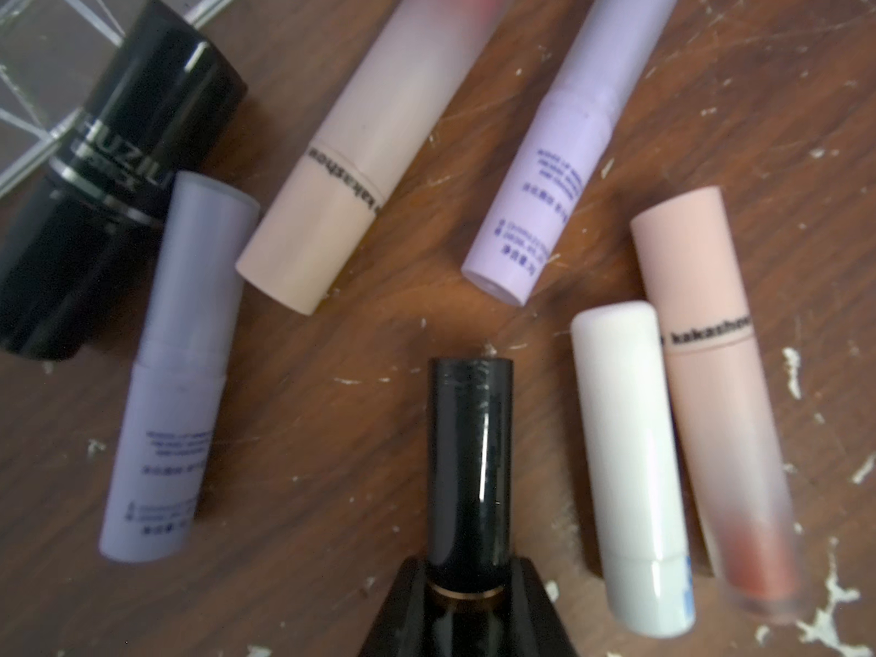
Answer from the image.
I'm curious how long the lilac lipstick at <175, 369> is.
8.3 cm.

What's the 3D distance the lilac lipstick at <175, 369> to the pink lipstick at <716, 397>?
12.1 cm.

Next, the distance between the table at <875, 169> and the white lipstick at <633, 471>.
9.9 cm.

